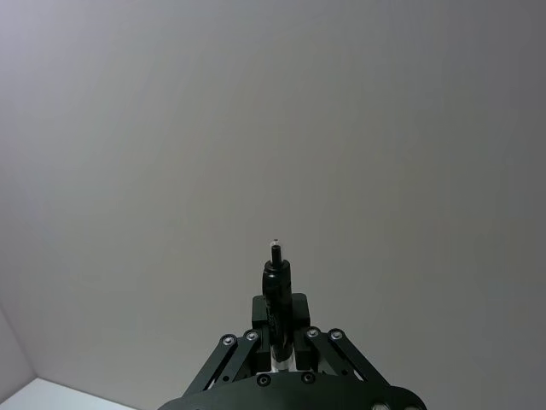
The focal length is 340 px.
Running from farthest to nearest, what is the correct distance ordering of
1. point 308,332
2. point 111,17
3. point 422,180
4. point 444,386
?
point 111,17, point 444,386, point 422,180, point 308,332

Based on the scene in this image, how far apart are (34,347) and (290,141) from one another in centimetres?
77.0

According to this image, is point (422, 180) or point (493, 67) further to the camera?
point (422, 180)

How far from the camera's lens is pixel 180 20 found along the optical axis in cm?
29.7

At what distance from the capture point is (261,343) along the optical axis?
0.486 ft

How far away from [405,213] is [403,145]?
0.053 metres

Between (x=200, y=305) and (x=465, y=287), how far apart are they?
0.288 m

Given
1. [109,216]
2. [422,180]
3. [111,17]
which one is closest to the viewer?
[422,180]

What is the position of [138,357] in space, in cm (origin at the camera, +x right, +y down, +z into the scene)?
(-20.7, 23.8, 52.2)

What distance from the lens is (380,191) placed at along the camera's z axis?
0.860 feet

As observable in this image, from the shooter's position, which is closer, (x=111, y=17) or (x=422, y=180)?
(x=422, y=180)

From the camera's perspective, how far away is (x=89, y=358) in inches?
23.91

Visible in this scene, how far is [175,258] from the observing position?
405 mm

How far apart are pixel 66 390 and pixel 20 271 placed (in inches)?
10.39

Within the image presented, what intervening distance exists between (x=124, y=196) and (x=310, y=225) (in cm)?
24.5

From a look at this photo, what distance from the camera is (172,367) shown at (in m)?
0.486

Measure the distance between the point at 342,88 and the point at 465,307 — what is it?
0.194m

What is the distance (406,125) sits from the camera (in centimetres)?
23.8

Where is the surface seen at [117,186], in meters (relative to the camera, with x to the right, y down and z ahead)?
(-0.190, -0.023, 0.414)

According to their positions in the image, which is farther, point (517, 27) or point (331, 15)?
point (331, 15)

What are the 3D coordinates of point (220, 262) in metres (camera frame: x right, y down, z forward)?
(-0.056, 0.063, 0.371)

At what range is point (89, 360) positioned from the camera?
2.001 feet

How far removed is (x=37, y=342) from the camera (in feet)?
2.292
